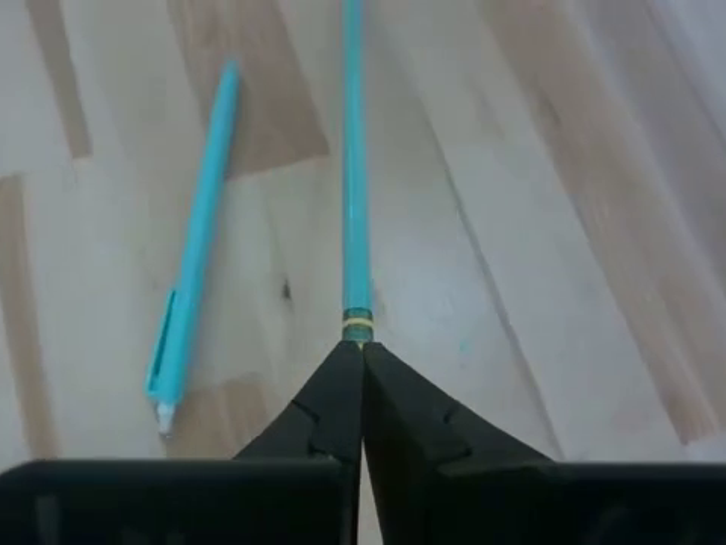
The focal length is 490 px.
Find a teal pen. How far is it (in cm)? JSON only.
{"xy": [179, 323], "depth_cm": 17.4}
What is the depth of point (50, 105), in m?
0.197
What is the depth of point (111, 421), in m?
0.169
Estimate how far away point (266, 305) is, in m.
0.182
